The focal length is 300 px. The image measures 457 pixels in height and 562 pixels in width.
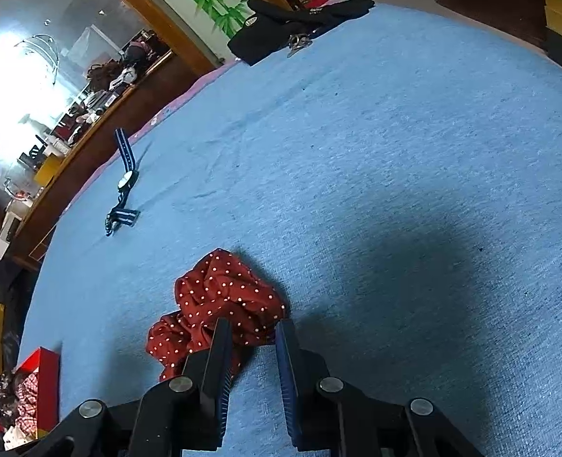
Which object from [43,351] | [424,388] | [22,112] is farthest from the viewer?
[22,112]

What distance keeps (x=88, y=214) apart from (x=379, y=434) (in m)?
0.593

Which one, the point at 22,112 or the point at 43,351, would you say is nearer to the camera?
the point at 43,351

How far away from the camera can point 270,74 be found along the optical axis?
0.384m

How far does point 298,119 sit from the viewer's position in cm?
27.5

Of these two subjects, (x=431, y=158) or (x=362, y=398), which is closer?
(x=362, y=398)

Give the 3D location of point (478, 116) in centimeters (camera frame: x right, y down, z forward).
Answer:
(14.2, -8.1, 16.7)

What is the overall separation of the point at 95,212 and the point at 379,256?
0.505 metres

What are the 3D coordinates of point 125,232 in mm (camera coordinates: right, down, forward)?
(-201, 3, 347)

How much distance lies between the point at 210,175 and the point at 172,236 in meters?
0.076

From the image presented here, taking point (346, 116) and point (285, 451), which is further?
point (346, 116)

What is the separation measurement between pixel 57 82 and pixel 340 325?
1062 mm

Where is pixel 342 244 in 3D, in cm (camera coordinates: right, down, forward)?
(3.7, 0.9, 17.3)

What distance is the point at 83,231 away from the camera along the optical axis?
458 mm

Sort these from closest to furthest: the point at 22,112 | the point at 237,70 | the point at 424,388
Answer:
the point at 424,388, the point at 237,70, the point at 22,112

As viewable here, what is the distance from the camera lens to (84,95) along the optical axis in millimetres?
730

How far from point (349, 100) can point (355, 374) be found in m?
0.225

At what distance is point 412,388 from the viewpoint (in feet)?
0.358

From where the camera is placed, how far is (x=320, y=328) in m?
0.150

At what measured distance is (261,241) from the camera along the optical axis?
0.686 ft

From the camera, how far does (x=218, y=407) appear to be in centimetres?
6.9

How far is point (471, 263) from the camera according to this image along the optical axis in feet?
0.412

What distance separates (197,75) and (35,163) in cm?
64.7
